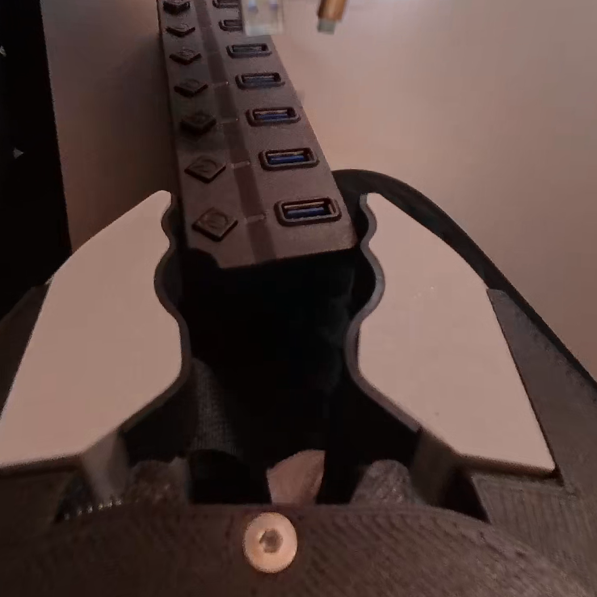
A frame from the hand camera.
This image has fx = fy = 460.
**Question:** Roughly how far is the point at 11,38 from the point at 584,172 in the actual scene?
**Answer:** About 30.6 cm.

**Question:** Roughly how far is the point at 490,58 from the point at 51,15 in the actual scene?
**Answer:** About 24.1 cm.

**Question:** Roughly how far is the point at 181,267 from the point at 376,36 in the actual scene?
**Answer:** About 20.3 cm.

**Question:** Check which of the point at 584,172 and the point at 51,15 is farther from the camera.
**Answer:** That would be the point at 584,172.

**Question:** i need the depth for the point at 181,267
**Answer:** About 12.0 cm.

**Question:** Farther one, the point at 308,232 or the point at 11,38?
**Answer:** It would be the point at 11,38.

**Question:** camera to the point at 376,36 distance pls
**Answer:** It's 24.3 cm away.

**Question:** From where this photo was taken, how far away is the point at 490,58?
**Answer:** The depth is 25.7 cm.

